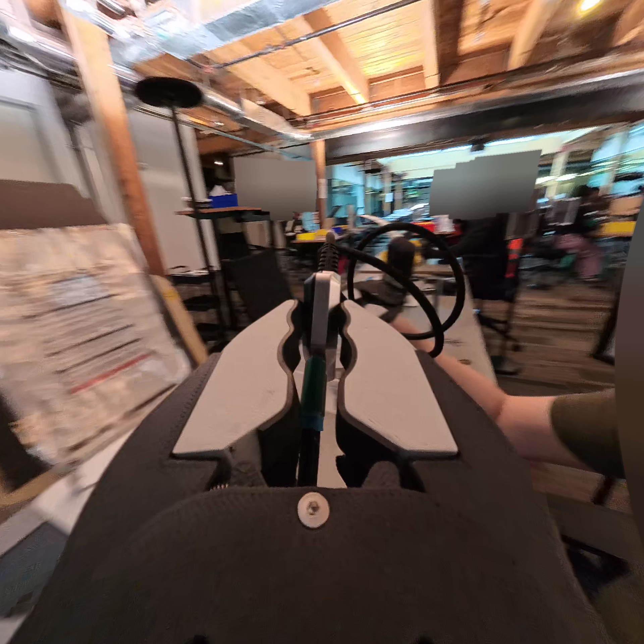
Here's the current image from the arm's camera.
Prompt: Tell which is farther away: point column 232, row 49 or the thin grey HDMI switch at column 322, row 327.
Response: Point column 232, row 49 is the farther one.

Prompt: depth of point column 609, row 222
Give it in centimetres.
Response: The depth is 347 centimetres.

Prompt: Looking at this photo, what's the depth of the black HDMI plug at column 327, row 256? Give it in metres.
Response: I'd say 0.15 metres.

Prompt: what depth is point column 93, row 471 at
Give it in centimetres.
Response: Estimated at 49 centimetres.

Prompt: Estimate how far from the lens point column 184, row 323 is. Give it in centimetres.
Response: About 55 centimetres from the camera.

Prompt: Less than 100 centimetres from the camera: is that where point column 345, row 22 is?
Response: No

